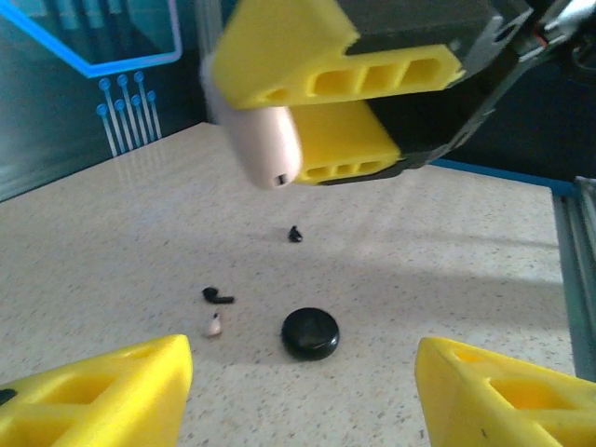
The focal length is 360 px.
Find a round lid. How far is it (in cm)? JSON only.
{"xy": [309, 330], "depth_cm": 29.8}
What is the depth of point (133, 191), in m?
0.548
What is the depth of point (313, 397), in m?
0.268
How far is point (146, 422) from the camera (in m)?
0.066
